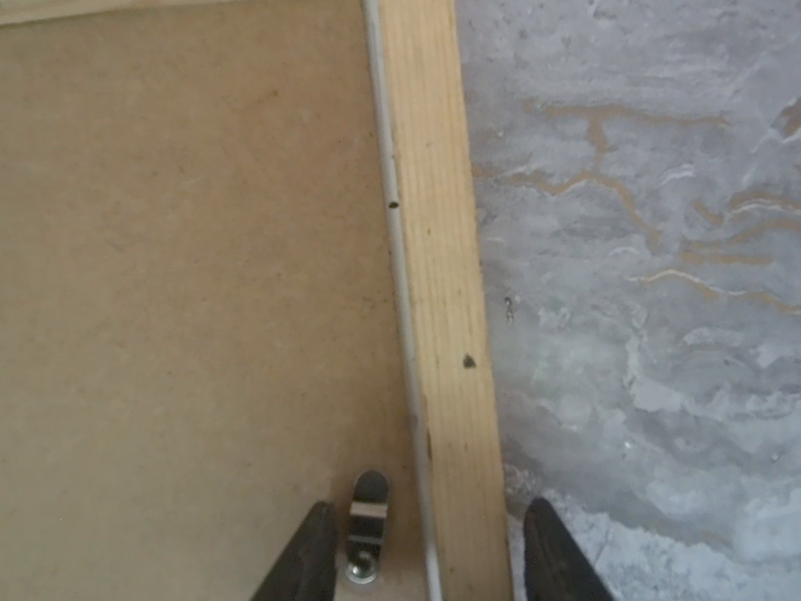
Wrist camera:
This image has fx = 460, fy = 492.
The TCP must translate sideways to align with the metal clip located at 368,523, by 12 millimeters left.
